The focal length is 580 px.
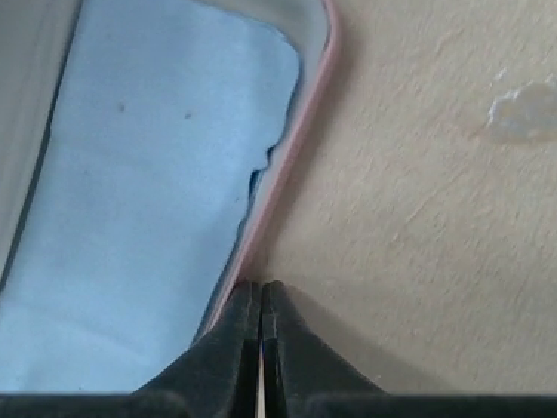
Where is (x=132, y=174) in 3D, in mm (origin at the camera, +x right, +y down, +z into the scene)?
(-38, -9, 153)

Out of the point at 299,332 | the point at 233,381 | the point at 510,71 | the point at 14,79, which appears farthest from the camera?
the point at 14,79

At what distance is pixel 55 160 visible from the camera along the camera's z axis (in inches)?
6.19

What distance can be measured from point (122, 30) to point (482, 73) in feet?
0.289

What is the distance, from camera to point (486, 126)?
13.4cm

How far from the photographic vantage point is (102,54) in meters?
0.150

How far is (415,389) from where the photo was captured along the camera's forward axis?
147 mm

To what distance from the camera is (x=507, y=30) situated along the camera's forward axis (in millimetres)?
131

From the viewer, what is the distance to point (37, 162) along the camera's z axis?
0.159m

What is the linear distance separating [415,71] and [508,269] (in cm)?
5.1

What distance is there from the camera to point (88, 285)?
0.523 feet

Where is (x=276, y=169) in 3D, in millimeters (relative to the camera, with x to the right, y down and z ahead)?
(-1, -10, 144)

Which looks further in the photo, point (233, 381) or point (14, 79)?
point (14, 79)

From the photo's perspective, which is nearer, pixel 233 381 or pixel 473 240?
pixel 233 381

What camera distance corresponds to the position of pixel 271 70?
5.54 inches

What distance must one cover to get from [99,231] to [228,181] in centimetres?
4.0

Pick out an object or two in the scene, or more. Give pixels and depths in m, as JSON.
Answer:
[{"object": "light blue cloth", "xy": [153, 165], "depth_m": 0.151}]

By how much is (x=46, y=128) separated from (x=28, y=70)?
0.016 m
